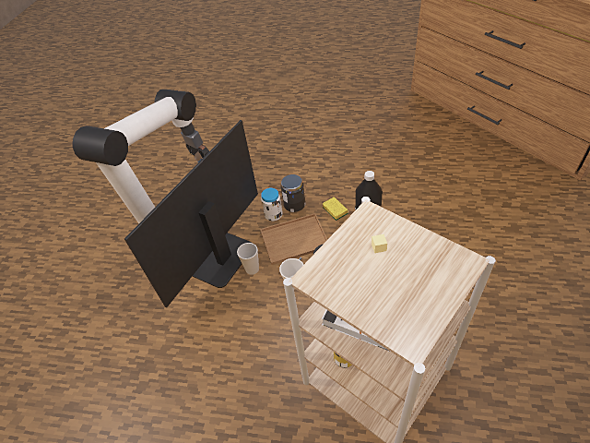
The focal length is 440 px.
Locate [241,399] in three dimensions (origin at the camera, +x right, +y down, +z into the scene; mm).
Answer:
(-153, 511, 1271)

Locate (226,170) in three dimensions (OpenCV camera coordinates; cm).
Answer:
(-22.7, -16.9, 146.2)

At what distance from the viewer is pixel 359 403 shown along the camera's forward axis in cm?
122.3

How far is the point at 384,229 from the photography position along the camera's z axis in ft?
3.170

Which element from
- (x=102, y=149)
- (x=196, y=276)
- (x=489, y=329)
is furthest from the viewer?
(x=196, y=276)

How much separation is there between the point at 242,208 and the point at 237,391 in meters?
0.649

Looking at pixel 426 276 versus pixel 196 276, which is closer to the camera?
pixel 426 276

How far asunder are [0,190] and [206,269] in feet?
3.742

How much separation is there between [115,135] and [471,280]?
95.9 cm

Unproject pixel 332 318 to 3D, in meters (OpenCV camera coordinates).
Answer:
(0.084, 0.219, 0.991)

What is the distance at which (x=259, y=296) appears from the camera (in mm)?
1495

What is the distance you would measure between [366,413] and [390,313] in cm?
51.3

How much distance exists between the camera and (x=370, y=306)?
0.843 metres

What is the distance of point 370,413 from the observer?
1202 millimetres

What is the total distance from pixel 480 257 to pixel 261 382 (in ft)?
2.430

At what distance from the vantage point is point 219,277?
1.551 m

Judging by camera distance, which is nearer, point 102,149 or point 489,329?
point 102,149

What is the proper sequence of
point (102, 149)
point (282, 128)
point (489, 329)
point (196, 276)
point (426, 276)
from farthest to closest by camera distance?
point (282, 128) → point (196, 276) → point (489, 329) → point (102, 149) → point (426, 276)

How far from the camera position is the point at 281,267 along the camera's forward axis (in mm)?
1473

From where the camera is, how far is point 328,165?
1.903 meters

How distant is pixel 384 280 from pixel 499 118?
131.4 cm

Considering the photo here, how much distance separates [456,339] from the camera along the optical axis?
1.135 meters
